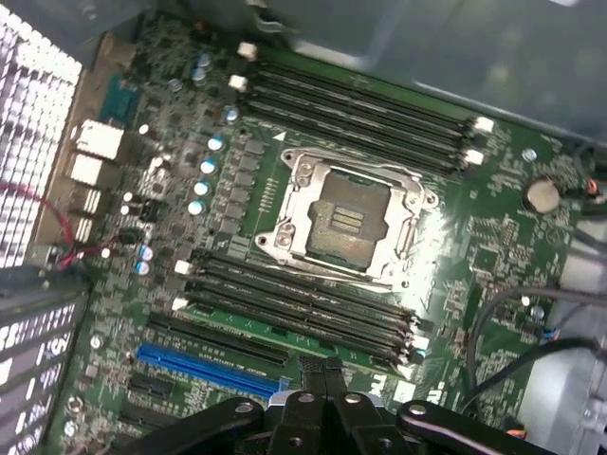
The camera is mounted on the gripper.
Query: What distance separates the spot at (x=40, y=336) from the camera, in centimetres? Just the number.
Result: 19.9
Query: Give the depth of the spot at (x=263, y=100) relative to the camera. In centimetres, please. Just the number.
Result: 23.6
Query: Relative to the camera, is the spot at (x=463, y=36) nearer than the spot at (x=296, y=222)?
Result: yes
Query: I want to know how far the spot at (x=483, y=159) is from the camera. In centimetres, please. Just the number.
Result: 23.9
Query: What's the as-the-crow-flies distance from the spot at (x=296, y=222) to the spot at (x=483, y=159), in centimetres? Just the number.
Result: 12.7
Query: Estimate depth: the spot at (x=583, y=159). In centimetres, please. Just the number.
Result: 23.8
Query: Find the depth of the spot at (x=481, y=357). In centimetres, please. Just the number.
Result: 23.8
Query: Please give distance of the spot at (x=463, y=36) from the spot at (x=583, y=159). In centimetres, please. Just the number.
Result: 13.0
